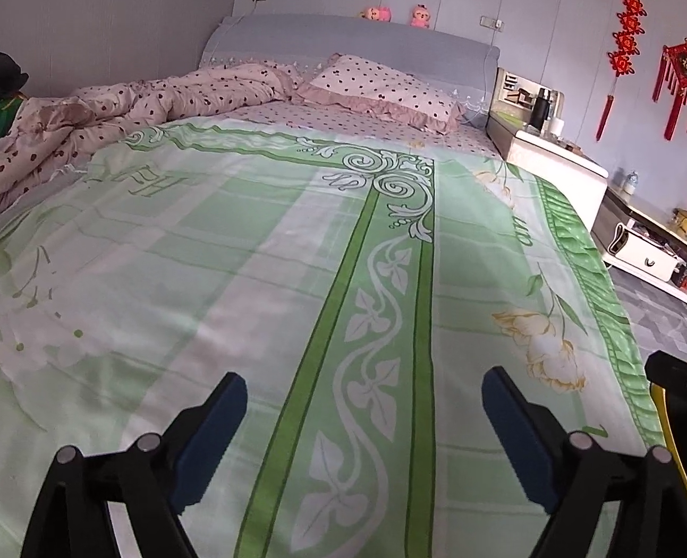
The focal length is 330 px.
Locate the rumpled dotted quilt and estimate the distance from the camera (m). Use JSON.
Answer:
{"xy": [114, 111], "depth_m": 0.826}

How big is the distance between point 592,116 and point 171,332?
2669 millimetres

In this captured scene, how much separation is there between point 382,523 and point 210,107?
55.24 inches

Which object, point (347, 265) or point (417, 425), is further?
point (347, 265)

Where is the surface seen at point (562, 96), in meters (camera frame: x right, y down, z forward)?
(1.374, -1.185, 1.493)

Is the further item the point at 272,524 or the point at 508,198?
the point at 508,198

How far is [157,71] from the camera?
61.19 inches

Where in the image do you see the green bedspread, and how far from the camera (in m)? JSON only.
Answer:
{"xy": [268, 297], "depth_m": 0.295}

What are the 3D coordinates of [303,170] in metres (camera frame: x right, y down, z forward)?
(-0.068, -0.180, 0.522)

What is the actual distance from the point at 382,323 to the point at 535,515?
20.5 cm

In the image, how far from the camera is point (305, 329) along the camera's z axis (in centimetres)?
27.1

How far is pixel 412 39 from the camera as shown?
5.273ft

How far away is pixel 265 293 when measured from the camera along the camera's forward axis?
299mm

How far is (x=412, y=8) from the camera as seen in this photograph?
1611 mm

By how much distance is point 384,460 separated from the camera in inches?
6.90

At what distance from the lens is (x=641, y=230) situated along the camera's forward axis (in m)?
1.400

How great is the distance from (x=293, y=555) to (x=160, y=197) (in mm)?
471

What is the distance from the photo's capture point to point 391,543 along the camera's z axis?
12.7 cm

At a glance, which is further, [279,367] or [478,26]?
[478,26]
